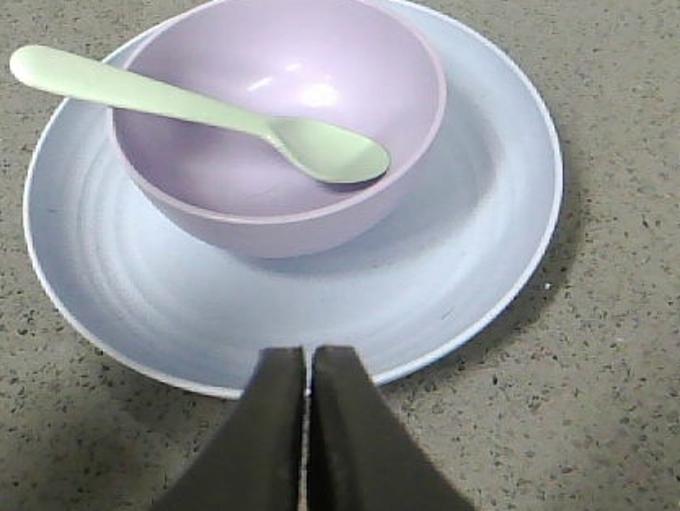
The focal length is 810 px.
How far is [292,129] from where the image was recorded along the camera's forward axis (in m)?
0.356

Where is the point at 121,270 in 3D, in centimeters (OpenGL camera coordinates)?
(-9.3, -0.6, -34.6)

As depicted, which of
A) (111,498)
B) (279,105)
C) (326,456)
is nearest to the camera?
(326,456)

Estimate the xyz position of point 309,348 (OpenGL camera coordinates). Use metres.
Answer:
(-0.012, -0.037, -0.323)

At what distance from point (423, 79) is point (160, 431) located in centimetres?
17.9

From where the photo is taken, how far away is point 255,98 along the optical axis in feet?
1.271

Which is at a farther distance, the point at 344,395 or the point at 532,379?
the point at 532,379

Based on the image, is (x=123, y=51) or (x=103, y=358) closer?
(x=103, y=358)

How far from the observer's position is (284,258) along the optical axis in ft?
1.149

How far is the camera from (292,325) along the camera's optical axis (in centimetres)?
33.0

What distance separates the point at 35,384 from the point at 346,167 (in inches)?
6.27

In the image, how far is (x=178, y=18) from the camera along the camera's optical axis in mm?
358

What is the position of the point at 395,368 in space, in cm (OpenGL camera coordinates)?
(2.0, -4.0, -29.0)

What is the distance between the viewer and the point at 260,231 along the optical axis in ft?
0.976

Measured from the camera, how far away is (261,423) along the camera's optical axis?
0.307 ft

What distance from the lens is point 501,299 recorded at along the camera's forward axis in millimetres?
304

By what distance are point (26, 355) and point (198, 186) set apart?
0.101 metres

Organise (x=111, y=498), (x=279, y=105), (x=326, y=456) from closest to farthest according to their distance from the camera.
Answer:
(x=326, y=456) < (x=111, y=498) < (x=279, y=105)

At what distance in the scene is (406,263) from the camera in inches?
13.62

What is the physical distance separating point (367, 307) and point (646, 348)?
0.109 meters

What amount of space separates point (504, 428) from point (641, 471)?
4.8cm

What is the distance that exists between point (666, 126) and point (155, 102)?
0.240 metres

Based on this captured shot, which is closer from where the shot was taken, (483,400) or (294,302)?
(483,400)
